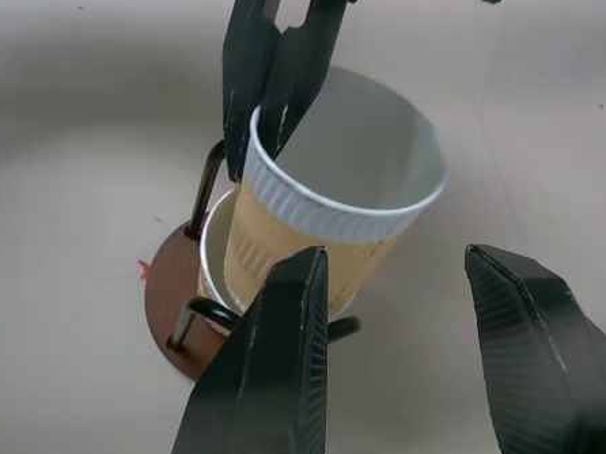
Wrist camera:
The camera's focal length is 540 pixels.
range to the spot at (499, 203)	38.1 cm
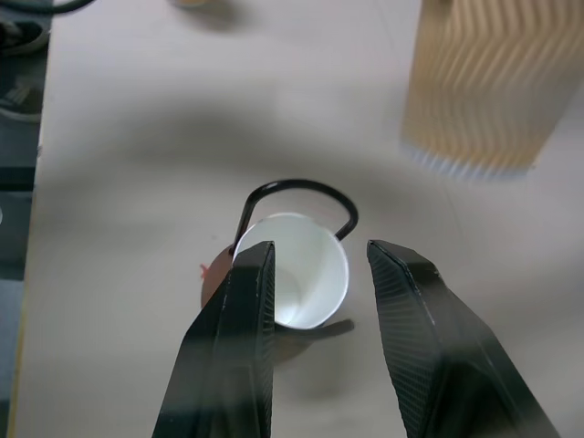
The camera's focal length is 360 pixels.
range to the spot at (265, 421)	6.2 cm
